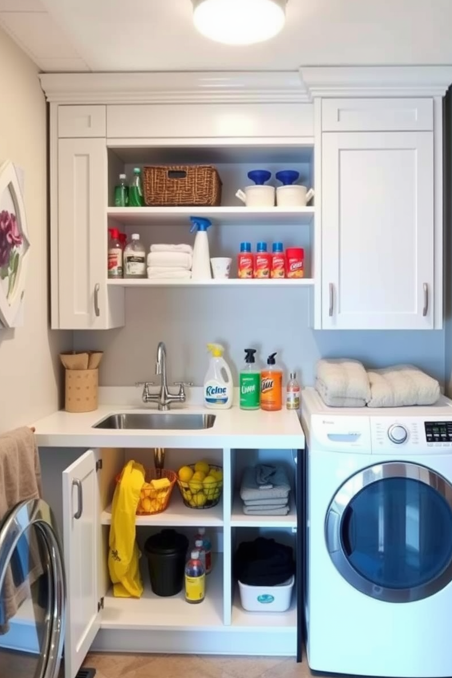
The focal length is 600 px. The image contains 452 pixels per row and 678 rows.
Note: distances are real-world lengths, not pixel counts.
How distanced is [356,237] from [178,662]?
1.79 meters

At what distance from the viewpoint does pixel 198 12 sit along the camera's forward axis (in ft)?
6.09

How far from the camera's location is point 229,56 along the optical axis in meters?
2.29

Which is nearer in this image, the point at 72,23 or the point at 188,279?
the point at 72,23

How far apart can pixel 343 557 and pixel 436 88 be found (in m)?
1.85

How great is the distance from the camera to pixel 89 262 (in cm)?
251

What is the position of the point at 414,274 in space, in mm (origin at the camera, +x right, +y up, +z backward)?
(764, 260, -2427)

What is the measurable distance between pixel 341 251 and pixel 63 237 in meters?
1.15

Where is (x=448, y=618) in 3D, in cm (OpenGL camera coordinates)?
(77, -97, -202)

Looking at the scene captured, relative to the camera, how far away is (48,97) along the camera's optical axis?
2.49 meters

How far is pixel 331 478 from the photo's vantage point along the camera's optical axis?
2043 millimetres

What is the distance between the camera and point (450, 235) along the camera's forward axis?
2.56 meters

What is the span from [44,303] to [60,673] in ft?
4.62

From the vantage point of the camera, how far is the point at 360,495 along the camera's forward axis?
6.69 ft

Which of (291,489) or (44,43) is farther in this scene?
(291,489)

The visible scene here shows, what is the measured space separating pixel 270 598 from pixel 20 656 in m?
0.95

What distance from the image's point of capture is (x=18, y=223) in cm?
211

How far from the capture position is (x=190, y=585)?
2317 mm

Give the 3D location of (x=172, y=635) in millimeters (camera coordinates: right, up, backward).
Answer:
(-204, -1133, -2233)

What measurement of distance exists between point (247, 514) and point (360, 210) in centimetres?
129

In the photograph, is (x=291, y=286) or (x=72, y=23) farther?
(x=291, y=286)
